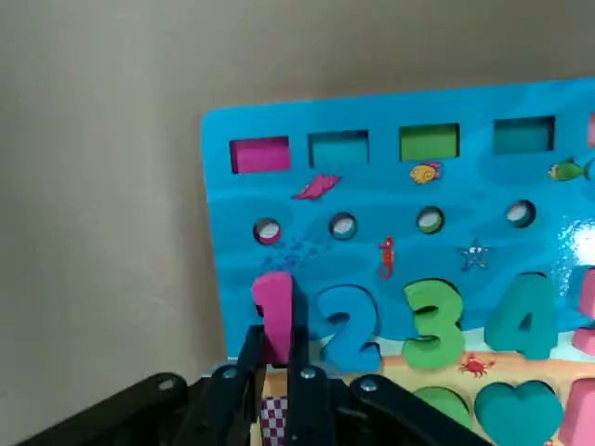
**Question:** Find the distance between the surface at (289, 166) and the camera. Roughly is fine.
**Answer:** 15 centimeters.

**Question:** Compute the depth of the surface at (515, 404) in camera coordinates. Roughly is fine.
**Answer:** 16 centimeters.

**Question:** From the camera's point of view, is the surface at (337, 65) or the surface at (411, 395) farther away?
**Answer:** The surface at (337, 65).

**Question:** Give me the depth of the surface at (228, 150). Roughly is fine.
**Answer:** 15 centimeters.

**Question:** What's the straight distance from the surface at (255, 52) over to the surface at (228, 150)? Roughly is fine.
**Answer:** 4 centimeters.

